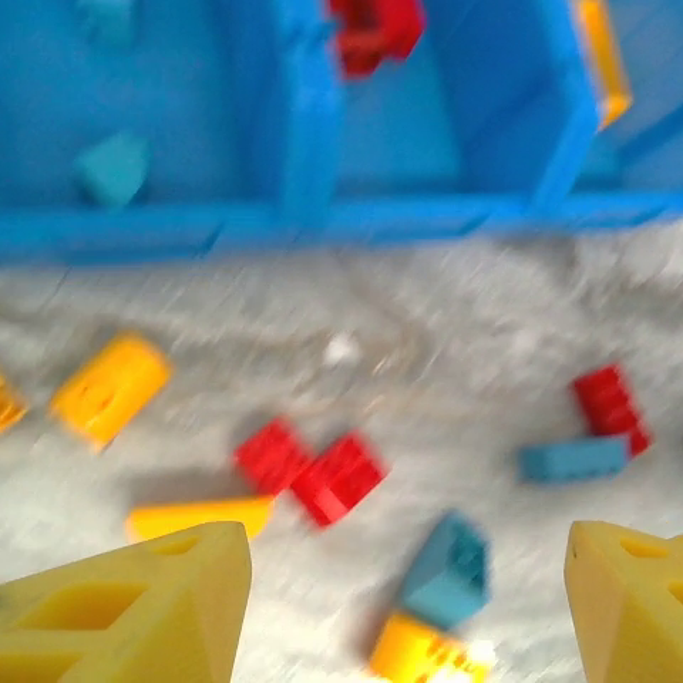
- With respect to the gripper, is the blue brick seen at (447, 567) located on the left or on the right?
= right
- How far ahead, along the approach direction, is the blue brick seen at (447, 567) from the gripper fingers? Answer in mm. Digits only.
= 144
